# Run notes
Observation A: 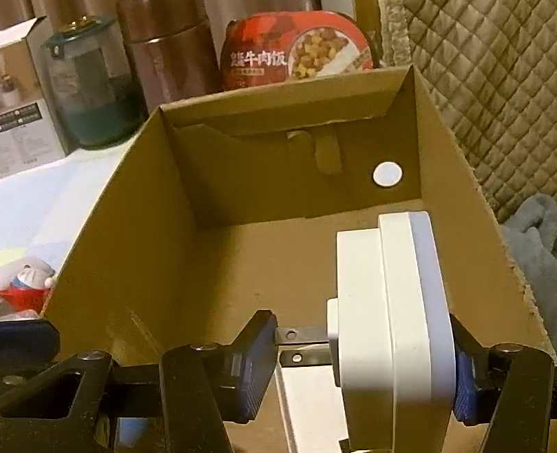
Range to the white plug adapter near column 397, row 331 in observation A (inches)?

4

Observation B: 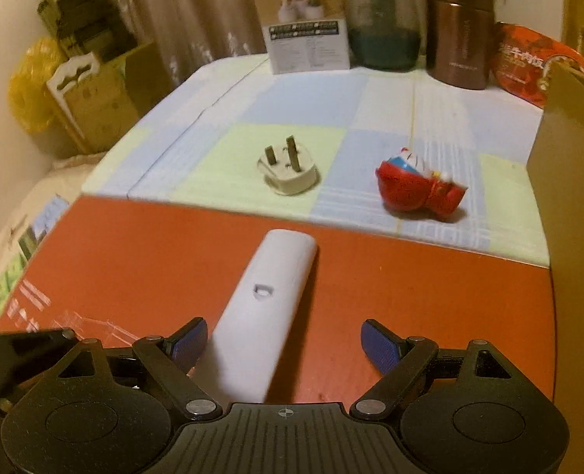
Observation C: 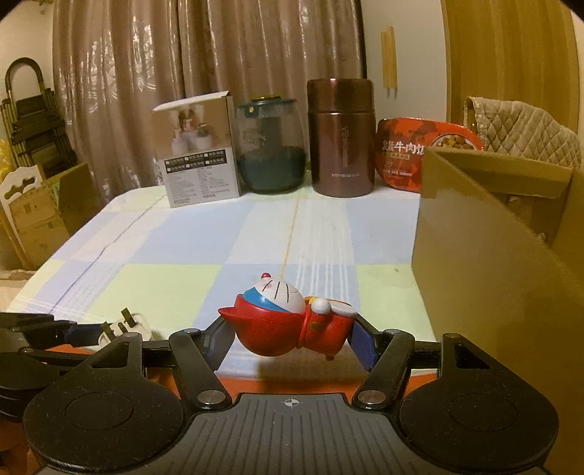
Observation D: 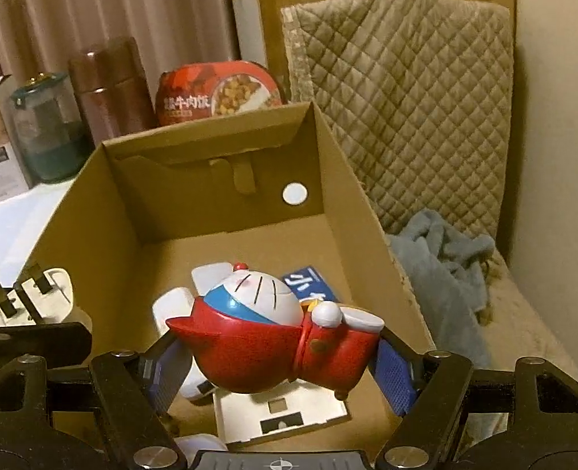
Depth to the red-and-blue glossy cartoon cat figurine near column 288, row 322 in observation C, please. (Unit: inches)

5

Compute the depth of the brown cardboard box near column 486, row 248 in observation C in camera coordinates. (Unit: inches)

5

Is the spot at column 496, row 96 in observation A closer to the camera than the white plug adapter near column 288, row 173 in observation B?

no

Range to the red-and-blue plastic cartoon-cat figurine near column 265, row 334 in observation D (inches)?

5

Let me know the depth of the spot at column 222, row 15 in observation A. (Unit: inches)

56

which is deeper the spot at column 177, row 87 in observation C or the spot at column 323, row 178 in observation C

spot at column 177, row 87 in observation C

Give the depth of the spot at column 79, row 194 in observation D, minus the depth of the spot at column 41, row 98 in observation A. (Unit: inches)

-12

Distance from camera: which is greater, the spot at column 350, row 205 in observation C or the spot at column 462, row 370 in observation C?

spot at column 350, row 205 in observation C

